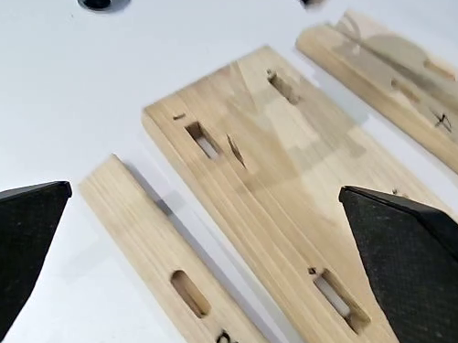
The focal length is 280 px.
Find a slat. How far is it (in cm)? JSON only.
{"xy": [158, 252], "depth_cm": 17.7}
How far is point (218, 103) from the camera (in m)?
0.23
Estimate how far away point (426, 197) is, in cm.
20.5
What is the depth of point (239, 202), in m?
0.19
